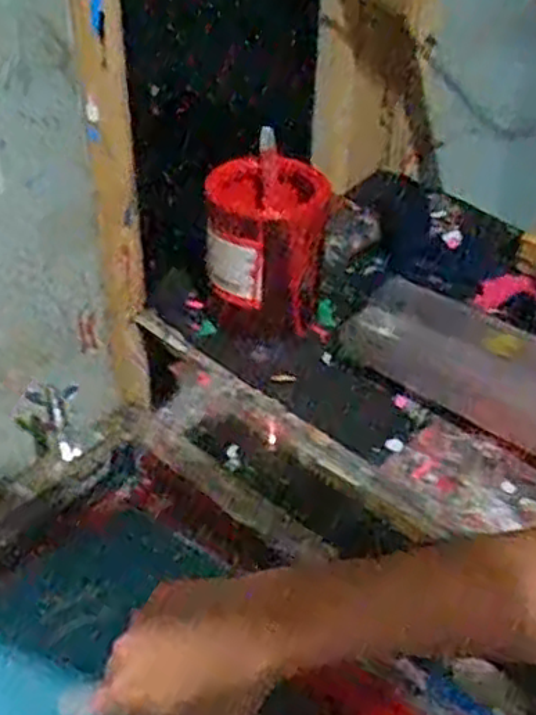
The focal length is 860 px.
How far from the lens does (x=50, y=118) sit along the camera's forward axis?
0.653 m

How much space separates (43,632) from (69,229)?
324 mm

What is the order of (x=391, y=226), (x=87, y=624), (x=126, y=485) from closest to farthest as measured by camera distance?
(x=87, y=624) < (x=126, y=485) < (x=391, y=226)

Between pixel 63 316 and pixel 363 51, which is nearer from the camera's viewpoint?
pixel 63 316

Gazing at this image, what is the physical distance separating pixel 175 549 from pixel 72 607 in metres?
0.077

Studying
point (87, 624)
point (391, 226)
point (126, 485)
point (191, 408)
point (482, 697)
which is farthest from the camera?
point (391, 226)

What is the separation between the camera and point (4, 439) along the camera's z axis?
0.754m

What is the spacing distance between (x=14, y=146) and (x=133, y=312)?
0.218m

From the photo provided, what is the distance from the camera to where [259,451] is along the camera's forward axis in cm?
70.9

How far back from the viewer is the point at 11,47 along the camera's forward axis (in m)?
0.601

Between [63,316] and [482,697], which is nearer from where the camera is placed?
[482,697]

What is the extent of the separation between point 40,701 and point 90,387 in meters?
0.329

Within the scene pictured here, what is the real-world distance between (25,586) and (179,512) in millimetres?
115

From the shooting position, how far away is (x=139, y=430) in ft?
2.147

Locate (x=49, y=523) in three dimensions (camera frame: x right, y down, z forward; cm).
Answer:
(-15.7, 11.8, 61.6)

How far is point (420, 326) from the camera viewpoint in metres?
0.756

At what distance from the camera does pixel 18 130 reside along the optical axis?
0.635 m

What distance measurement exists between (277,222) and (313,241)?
4.2cm

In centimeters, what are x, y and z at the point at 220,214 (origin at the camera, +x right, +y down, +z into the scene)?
(-4.0, -12.1, 72.1)

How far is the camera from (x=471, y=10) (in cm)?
71.3

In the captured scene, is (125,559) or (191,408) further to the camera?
(191,408)

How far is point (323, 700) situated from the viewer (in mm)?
528

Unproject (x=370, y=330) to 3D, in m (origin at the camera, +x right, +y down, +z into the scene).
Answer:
(0.090, -0.024, 0.767)
